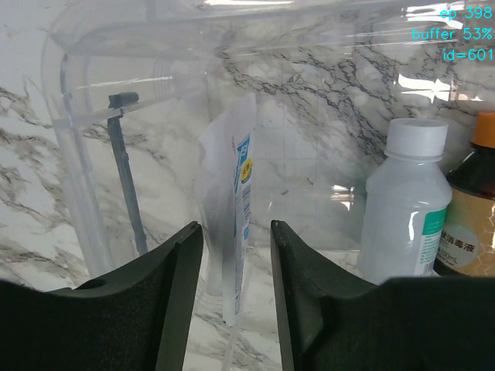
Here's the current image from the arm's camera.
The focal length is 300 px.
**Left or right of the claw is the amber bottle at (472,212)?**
right

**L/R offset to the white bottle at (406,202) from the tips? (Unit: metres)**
0.092 to the right

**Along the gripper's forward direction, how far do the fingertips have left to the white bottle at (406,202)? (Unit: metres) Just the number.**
0.017

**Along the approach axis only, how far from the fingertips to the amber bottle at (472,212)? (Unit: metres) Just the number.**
0.012

